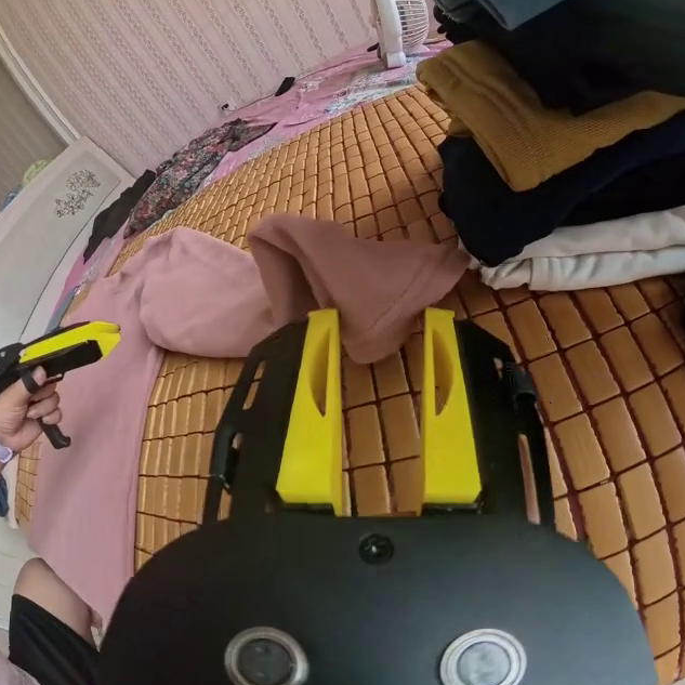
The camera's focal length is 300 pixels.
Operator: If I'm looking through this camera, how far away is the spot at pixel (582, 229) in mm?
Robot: 143
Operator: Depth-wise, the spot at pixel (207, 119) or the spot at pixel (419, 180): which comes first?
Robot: spot at pixel (419, 180)
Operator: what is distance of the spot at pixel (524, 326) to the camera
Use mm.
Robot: 178
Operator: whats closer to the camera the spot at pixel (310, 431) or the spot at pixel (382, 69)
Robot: spot at pixel (310, 431)
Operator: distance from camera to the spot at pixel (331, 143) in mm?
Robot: 499
